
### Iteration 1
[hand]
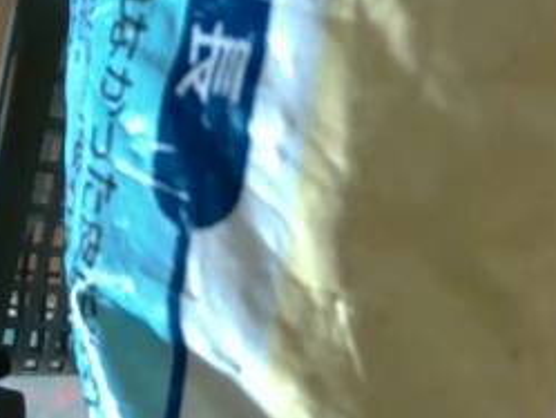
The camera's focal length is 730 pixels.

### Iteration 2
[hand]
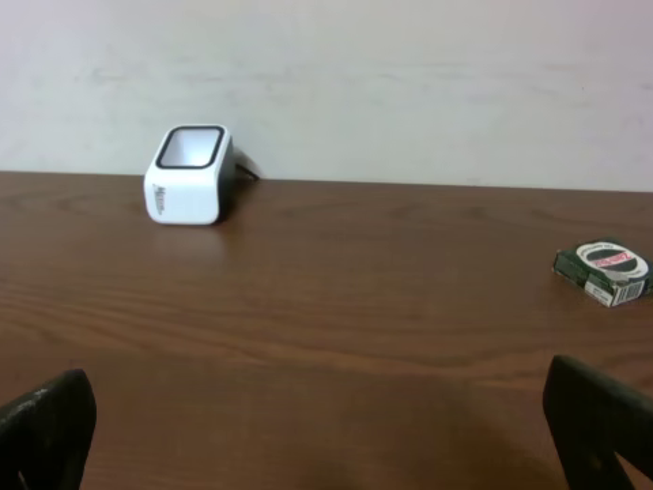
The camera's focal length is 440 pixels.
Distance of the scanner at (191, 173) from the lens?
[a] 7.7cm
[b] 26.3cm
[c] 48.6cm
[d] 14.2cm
[c]
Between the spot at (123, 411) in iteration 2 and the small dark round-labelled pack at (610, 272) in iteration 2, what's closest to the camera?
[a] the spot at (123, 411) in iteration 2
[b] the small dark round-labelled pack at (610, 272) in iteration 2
[a]
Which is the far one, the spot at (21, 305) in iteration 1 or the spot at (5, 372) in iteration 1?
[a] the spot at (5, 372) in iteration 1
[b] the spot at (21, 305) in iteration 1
[b]
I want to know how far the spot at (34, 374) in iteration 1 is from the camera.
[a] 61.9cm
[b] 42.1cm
[a]
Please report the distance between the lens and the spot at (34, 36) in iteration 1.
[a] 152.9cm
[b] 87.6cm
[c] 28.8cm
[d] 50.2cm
[d]
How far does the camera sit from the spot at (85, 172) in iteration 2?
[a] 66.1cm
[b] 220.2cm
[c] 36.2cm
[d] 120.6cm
[a]
